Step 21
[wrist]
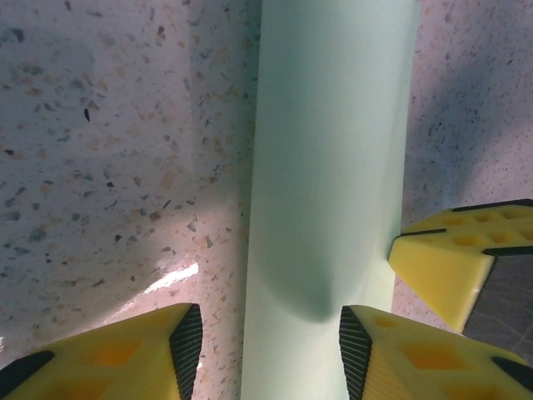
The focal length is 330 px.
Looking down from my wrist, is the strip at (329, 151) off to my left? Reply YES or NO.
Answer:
NO
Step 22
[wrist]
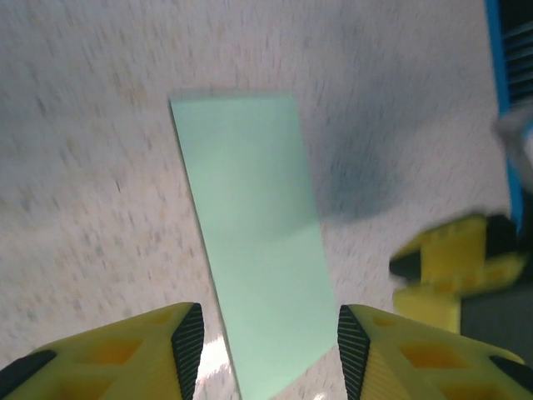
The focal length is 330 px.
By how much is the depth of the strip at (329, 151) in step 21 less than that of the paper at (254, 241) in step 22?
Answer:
0.121 m
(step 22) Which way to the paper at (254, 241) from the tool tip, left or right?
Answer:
left
